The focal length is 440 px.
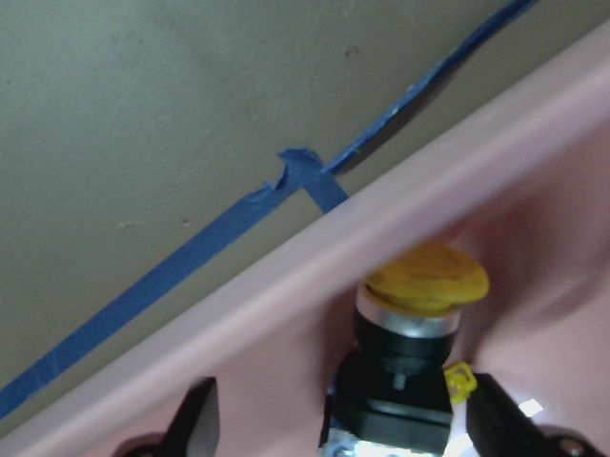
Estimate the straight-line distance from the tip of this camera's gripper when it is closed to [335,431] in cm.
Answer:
3.0

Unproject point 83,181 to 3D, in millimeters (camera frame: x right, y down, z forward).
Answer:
(-78, -17, 155)

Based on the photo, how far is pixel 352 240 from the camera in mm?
143

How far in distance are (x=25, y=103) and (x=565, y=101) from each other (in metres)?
0.172

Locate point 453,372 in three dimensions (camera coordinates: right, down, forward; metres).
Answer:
(0.047, 0.045, 0.140)

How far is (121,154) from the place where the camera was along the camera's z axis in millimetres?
151

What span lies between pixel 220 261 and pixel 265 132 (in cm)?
4.6

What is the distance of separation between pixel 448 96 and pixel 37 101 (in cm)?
13.5

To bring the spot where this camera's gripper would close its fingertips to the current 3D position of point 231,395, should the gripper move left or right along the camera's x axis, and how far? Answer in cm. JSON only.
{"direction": "left", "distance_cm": 4.0}

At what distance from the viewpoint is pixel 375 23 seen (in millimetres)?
131

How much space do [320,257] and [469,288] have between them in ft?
0.160

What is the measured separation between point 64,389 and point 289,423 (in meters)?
0.090

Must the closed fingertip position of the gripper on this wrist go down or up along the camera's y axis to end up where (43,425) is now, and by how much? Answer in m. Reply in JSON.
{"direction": "down", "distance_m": 0.021}

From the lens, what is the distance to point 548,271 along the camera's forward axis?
0.454 feet

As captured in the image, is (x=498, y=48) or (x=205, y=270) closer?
(x=498, y=48)

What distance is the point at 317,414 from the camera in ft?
0.524

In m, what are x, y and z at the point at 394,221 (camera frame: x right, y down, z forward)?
(0.028, -0.003, 0.139)

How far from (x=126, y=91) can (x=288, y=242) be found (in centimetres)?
7.3

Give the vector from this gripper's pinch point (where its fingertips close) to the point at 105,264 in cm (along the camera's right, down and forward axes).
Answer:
(-8.5, -4.5, 0.0)

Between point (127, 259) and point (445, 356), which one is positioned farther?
point (127, 259)

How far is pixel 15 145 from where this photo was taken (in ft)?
0.508

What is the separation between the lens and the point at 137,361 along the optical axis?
0.538 feet

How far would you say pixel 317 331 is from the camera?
0.151 m

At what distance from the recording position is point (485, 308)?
5.66 inches

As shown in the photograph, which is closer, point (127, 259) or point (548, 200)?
point (548, 200)
